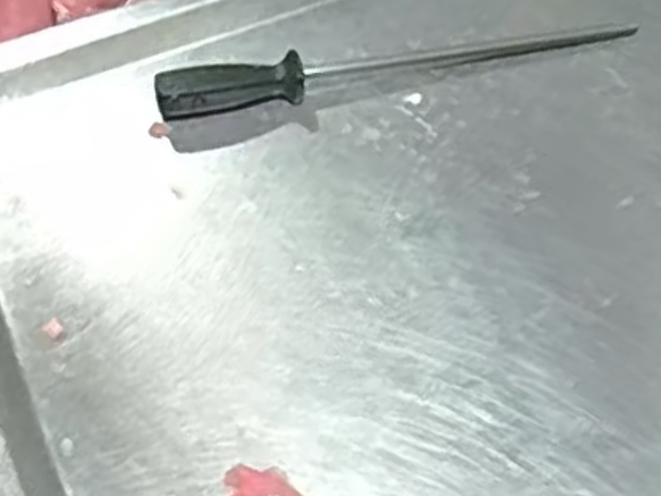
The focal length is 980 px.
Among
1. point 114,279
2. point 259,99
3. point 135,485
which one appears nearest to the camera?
point 135,485

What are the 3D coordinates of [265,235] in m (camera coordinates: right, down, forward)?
(-0.049, -0.010, 0.743)

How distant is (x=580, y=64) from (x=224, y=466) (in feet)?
1.452

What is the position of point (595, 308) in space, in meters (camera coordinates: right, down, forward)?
(0.192, 0.044, 0.729)

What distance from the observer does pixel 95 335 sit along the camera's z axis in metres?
0.688

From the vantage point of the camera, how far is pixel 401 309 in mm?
718

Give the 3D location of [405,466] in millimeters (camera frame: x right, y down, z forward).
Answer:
(49, 145, 655)

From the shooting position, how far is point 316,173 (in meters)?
0.775

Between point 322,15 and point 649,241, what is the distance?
1.084 feet

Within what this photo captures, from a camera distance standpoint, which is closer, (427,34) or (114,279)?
(114,279)

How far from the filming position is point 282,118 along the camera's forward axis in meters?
0.792

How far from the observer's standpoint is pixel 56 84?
78.0 centimetres

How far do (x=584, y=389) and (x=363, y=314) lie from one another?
0.161m

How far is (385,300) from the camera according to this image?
722 millimetres

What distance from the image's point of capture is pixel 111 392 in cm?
66.7

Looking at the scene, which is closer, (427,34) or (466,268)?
(466,268)

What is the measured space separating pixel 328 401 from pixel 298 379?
0.026m

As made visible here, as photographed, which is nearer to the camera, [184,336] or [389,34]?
[184,336]

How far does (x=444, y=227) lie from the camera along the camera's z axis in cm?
75.3

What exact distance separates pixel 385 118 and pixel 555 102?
13.7 centimetres

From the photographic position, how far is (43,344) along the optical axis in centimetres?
67.8

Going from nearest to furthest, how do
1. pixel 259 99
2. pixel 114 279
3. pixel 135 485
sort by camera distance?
pixel 135 485
pixel 114 279
pixel 259 99

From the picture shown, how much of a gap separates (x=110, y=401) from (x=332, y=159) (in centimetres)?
26.0
